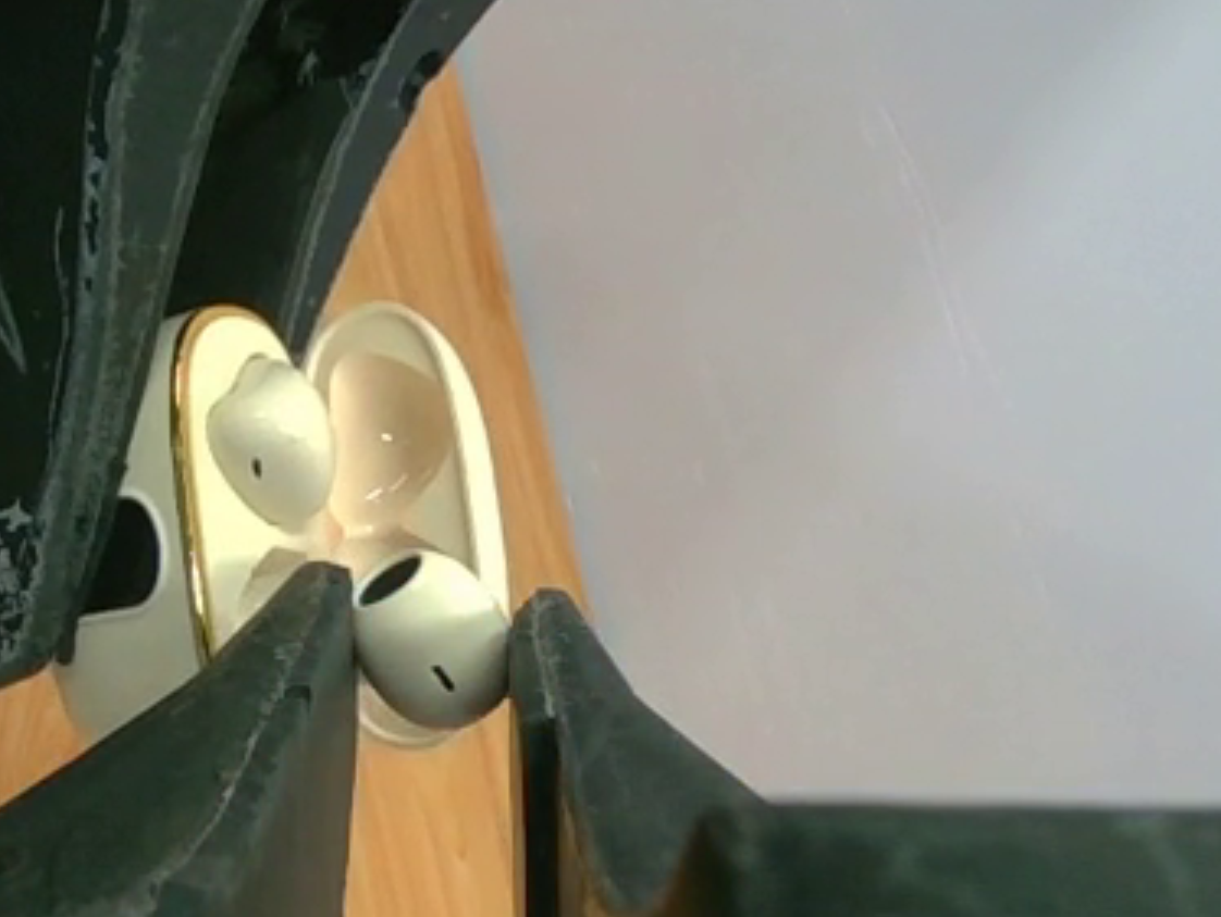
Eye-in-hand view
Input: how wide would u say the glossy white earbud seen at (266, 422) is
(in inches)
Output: About 0.6 inches
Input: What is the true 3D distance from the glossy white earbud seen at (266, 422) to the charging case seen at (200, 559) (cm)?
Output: About 1.6 centimetres
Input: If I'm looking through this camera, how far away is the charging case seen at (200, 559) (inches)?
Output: About 5.8 inches
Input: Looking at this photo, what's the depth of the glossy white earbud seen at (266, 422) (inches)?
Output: About 6.0 inches
